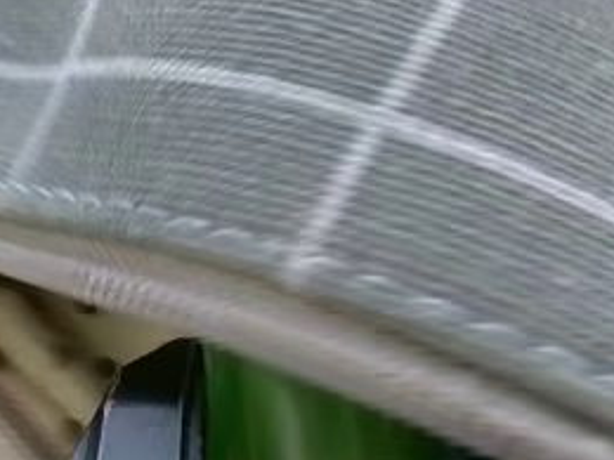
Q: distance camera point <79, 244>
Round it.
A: 8 cm
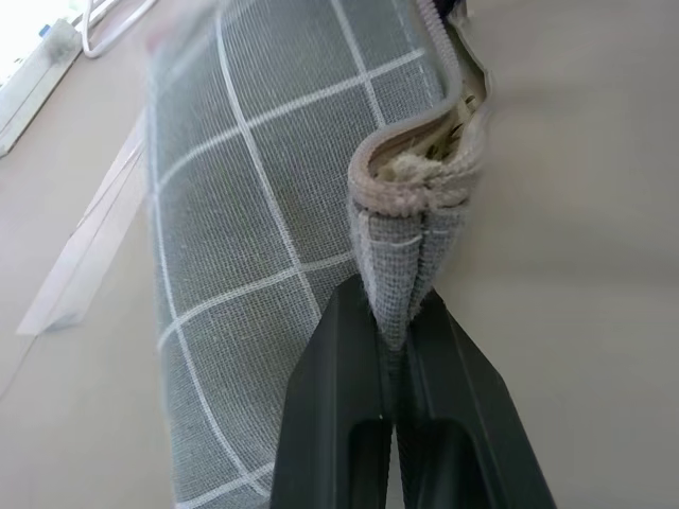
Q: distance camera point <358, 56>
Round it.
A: 10 cm
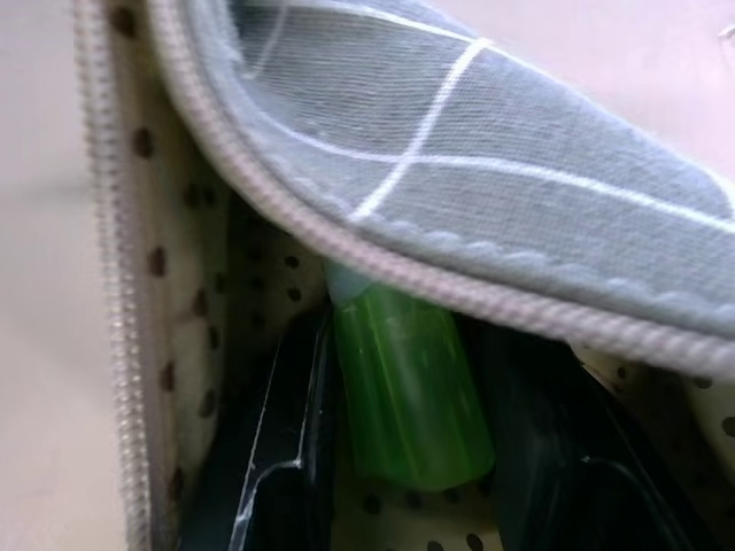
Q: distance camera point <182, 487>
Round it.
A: 6 cm
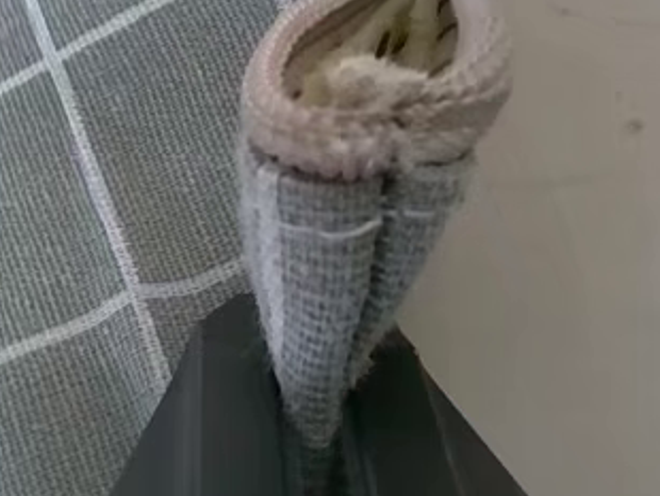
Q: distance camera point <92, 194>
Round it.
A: 11 cm
